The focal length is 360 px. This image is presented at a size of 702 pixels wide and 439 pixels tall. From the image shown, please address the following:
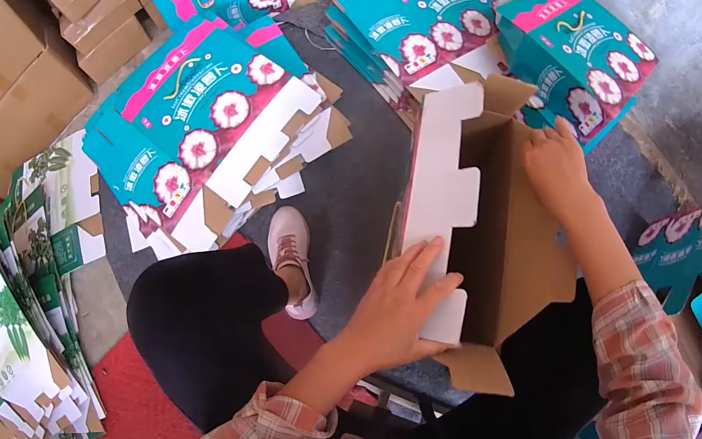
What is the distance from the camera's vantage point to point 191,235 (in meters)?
0.746

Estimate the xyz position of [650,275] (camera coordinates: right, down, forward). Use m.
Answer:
(0.683, 0.132, 0.593)

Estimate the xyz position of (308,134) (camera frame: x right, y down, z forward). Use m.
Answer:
(-0.103, -0.201, 0.827)

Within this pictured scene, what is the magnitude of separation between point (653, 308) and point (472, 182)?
24.1cm

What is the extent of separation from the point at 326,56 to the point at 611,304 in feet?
3.138

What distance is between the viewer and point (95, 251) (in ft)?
2.674

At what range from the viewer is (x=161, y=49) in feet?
2.611

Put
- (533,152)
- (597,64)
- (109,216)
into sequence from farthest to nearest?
(109,216), (597,64), (533,152)

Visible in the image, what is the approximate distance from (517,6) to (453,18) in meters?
0.226

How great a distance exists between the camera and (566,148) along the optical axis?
336mm

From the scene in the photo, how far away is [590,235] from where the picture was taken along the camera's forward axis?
29.1 cm

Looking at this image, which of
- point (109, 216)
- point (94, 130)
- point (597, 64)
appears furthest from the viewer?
point (109, 216)

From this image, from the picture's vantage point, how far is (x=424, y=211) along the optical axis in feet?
1.377

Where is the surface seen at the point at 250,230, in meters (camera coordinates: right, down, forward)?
(-0.245, 0.026, 0.841)

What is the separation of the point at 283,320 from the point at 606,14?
1.147 metres

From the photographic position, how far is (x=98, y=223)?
2.816ft

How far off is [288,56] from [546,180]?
74.4cm

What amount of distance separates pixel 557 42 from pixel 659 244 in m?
0.573

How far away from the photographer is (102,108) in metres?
0.754

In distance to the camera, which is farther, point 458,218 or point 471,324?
point 471,324

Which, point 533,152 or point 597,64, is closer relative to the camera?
point 533,152

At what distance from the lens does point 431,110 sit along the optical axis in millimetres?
456

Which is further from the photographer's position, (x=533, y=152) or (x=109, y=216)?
(x=109, y=216)
